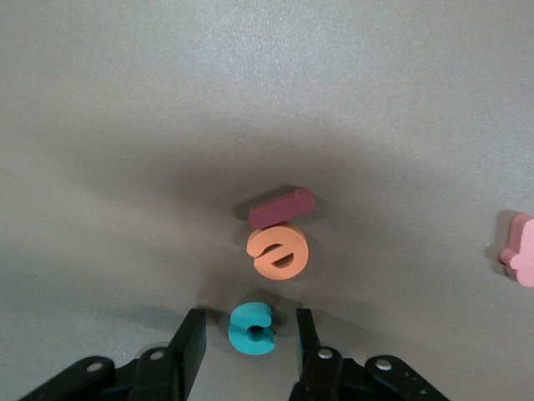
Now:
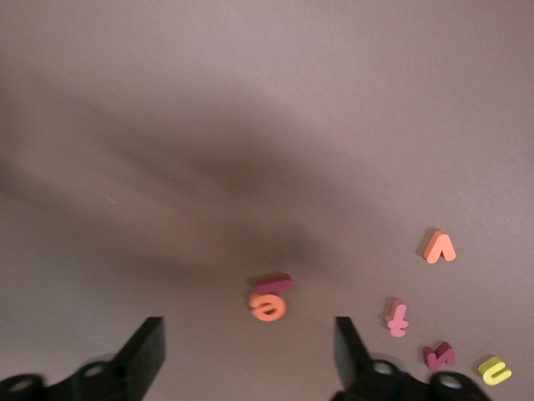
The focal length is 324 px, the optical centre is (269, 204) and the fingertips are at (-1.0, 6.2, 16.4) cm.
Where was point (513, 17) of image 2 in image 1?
out of view
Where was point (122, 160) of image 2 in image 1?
out of view
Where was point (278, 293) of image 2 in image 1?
[292, 223]
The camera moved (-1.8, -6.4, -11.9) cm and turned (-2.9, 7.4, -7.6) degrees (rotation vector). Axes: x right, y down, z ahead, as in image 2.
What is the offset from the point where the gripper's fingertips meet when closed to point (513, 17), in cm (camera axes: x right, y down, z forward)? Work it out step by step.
In image 1: out of view, so can't triangulate
Depth ≈ 19.8 cm
Right of the camera = (x − centre x) × depth / focal length = (513 − 269) × 19.8 / 324 = 14.9 cm
Down from the camera = (y − centre y) × depth / focal length = (17 − 204) × 19.8 / 324 = -11.4 cm
Offset = (right, down, depth) − fingertips = (14.9, -11.4, 19.8) − (-1.0, 6.2, 16.4) = (15.9, -17.6, 3.4) cm
Would closing now pinch that exact spot? no
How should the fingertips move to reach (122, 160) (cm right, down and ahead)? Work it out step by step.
In image 1: out of view, so can't triangulate
Depth ≈ 21.1 cm
Right of the camera = (x − centre x) × depth / focal length = (122 − 269) × 21.1 / 324 = -9.6 cm
Down from the camera = (y − centre y) × depth / focal length = (160 − 204) × 21.1 / 324 = -2.9 cm
Offset = (right, down, depth) − fingertips = (-9.6, -2.9, 21.1) − (-1.0, 6.2, 16.4) = (-8.6, -9.1, 4.7) cm
Would closing now pinch that exact spot? no
